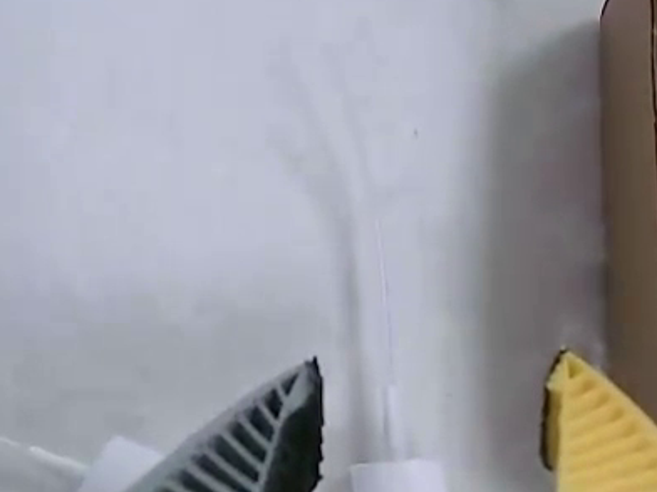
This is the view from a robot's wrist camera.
1. How far is the spot at x=123, y=404 from the spot at x=597, y=275 (cm)?
13.0cm
2. Report the depth value at the spot at x=10, y=238. Use cm.
21.6cm
3. How far is the spot at x=247, y=7 to the spot at x=396, y=235 (cm)?
8.8cm
